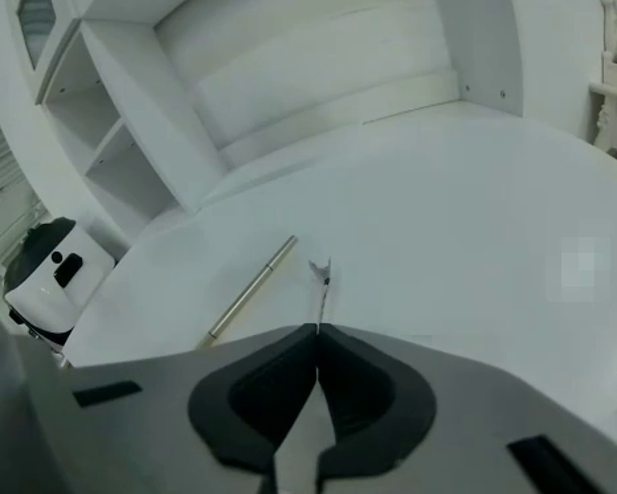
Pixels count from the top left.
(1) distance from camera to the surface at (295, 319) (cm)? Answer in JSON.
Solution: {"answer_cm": 13.9}
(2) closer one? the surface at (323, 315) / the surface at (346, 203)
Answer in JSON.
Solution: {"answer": "surface at (323, 315)"}
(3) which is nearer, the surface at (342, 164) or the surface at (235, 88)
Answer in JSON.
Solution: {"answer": "surface at (342, 164)"}
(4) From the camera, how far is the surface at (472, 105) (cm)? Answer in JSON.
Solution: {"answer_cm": 30.7}
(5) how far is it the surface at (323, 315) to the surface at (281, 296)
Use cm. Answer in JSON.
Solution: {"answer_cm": 4.2}
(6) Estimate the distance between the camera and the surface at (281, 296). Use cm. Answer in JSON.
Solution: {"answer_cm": 15.9}
